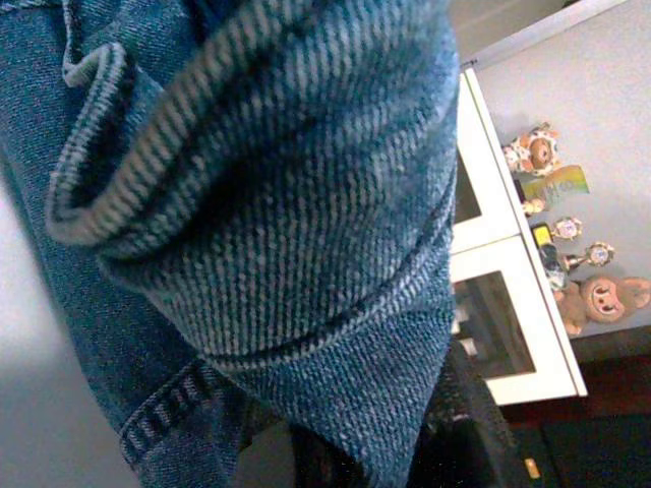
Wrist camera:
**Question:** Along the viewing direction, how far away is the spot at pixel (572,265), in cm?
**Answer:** About 110.5 centimetres from the camera.

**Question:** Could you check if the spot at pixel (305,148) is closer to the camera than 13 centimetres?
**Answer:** Yes

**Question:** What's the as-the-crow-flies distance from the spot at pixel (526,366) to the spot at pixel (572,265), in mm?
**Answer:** They're about 401 millimetres apart.

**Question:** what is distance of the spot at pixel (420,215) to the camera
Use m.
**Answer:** It's roughly 0.060 metres from the lens.

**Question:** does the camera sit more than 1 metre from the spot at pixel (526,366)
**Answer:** No

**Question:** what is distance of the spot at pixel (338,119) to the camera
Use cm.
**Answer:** Close to 5.5 centimetres.

